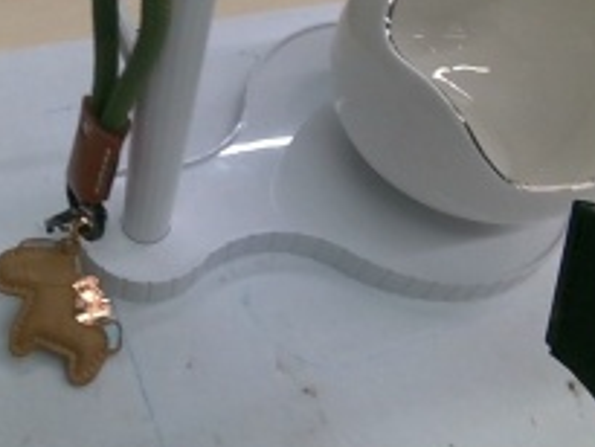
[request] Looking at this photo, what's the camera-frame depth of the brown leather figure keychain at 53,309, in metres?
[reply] 0.226
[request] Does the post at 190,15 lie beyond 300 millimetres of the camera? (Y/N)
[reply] N
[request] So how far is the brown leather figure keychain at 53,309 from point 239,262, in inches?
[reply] 3.2
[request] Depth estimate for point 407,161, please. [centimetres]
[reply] 25.6
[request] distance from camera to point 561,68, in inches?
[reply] 12.3
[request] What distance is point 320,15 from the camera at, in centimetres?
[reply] 37.8
